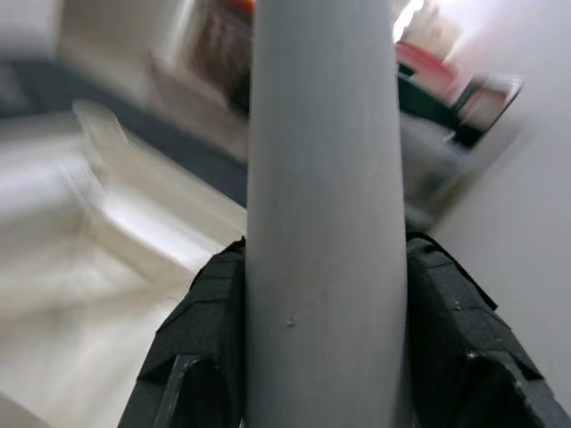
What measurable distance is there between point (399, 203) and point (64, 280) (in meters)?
0.287

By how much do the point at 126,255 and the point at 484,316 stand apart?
32.3 cm

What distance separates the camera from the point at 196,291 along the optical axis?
7.2 centimetres

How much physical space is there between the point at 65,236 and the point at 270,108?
304mm

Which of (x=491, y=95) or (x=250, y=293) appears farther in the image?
(x=491, y=95)

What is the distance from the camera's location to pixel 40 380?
0.708 ft

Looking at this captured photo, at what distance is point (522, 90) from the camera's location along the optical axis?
0.671m

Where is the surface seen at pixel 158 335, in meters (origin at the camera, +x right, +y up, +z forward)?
(-0.022, -0.022, 0.064)

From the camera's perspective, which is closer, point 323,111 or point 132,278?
point 323,111

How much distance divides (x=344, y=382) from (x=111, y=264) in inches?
11.69

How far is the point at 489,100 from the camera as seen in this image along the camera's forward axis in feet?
2.341

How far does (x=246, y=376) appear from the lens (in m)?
0.073

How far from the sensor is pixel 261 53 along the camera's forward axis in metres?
0.079

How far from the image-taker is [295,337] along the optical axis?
67 mm

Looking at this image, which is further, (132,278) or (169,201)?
(169,201)

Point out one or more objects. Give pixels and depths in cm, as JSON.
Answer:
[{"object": "leg", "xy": [321, 179], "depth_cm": 6.9}]

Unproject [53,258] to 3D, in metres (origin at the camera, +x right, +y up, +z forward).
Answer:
(-0.187, -0.038, 0.291)

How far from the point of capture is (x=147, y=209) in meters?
0.409
